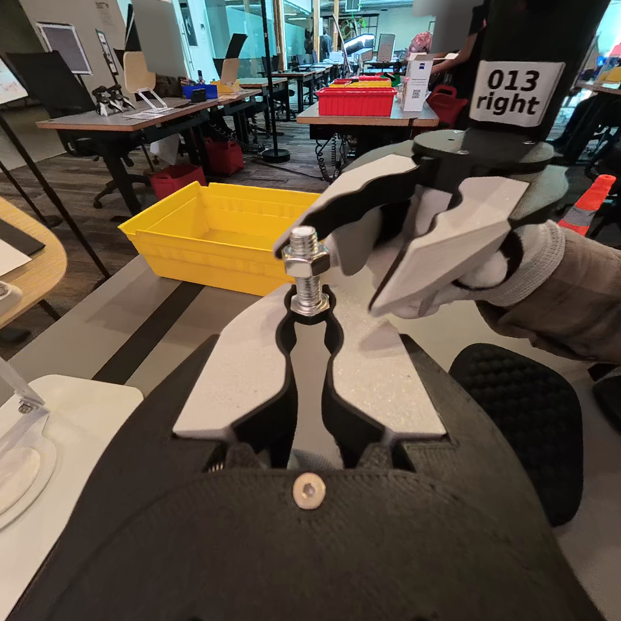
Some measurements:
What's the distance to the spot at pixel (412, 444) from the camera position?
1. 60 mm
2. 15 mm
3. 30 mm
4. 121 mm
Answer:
1. 60 mm
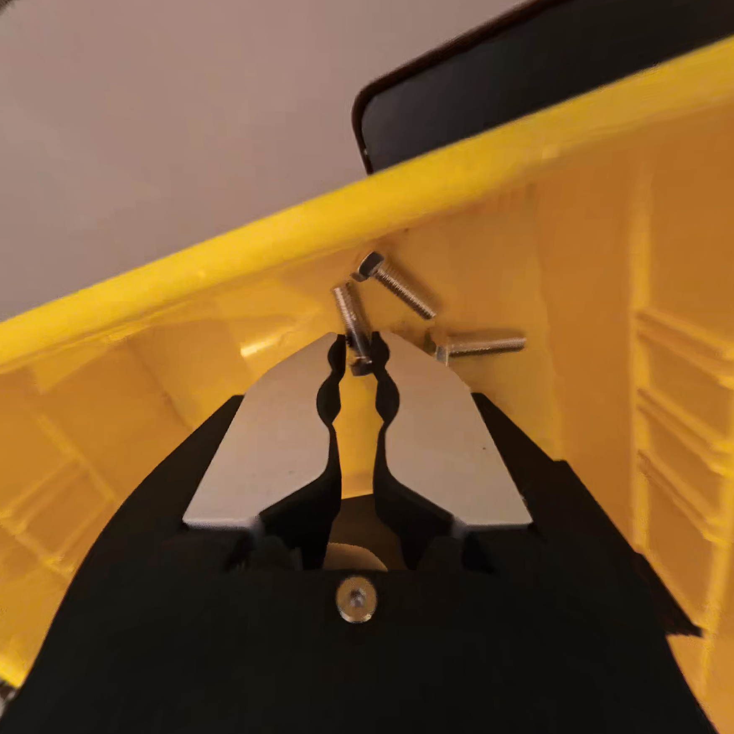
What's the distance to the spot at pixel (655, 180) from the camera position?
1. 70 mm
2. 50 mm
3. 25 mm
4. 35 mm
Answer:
1. 70 mm
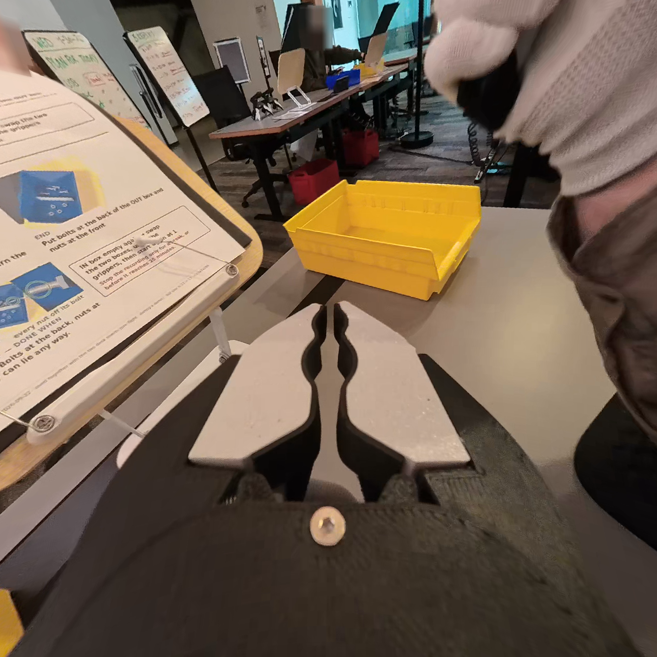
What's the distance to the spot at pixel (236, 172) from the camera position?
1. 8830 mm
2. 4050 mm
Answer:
2. 4050 mm
